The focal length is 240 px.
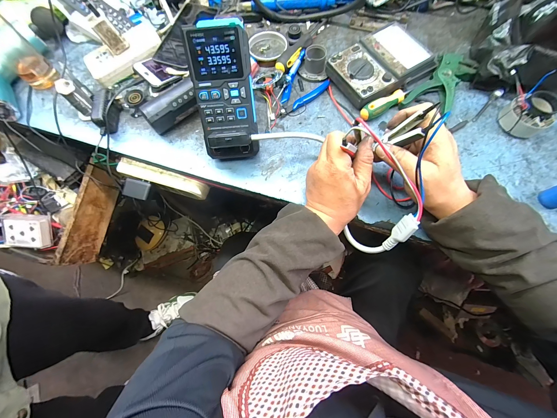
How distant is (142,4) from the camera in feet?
1.718

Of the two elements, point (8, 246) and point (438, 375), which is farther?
point (8, 246)

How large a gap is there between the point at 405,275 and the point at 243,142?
0.363m

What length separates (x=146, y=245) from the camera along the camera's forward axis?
1.055m

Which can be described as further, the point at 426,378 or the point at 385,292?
the point at 385,292

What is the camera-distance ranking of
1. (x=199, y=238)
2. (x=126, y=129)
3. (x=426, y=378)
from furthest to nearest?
(x=199, y=238) > (x=126, y=129) > (x=426, y=378)

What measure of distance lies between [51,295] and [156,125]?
43.1cm

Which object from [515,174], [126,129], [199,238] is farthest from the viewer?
[199,238]

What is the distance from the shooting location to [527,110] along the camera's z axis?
0.376 meters

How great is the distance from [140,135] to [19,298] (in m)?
0.350

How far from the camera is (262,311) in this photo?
29.8 cm

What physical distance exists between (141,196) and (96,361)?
1.027m

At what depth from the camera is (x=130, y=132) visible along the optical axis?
0.449 metres

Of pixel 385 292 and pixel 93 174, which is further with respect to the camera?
pixel 93 174

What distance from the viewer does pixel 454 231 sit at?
0.300 meters

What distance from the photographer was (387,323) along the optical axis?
1.444 feet

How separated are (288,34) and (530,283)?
577 mm

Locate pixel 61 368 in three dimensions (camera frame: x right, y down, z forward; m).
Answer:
(-0.984, 0.725, 1.078)

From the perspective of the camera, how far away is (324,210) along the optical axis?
12.59 inches

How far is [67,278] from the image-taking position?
1118mm

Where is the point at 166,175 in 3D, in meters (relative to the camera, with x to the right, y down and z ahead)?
(-0.210, -0.062, 0.445)

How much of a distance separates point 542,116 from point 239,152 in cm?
48.4

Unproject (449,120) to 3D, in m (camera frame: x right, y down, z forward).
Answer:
(0.309, -0.159, 0.428)
